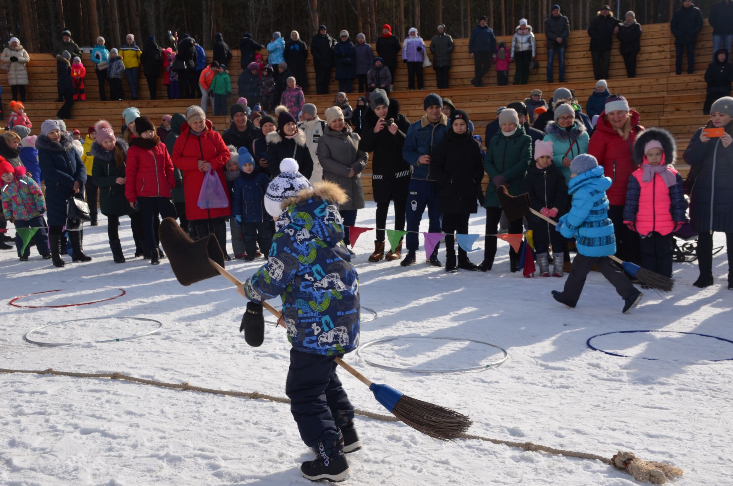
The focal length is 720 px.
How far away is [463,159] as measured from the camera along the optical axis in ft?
27.9

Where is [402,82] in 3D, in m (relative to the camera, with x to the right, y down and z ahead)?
(1.14, -5.07, 22.75)

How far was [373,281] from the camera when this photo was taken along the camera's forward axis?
8359mm

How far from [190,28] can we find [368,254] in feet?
121

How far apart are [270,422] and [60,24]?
117 feet

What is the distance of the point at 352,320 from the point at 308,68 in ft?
68.8

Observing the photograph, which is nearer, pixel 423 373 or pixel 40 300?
pixel 423 373

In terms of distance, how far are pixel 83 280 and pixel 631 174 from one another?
6.58m

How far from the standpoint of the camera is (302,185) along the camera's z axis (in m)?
3.69

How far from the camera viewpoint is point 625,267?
6867mm

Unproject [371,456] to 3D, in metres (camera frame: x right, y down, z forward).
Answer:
(0.03, 1.13, 3.80)

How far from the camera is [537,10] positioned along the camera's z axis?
45.2 m

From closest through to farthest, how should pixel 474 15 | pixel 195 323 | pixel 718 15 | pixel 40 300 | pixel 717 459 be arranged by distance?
pixel 717 459
pixel 195 323
pixel 40 300
pixel 718 15
pixel 474 15

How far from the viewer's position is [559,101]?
993cm

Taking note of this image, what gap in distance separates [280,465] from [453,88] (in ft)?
60.7

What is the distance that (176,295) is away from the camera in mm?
7867

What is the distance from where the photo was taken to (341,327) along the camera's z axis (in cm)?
361

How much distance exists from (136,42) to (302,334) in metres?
34.0

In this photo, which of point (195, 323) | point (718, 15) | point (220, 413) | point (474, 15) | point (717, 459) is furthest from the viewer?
point (474, 15)

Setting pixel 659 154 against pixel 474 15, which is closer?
pixel 659 154

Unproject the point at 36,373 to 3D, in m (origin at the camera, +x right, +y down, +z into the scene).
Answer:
(-2.43, 0.96, 5.30)

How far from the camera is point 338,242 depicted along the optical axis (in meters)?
3.70
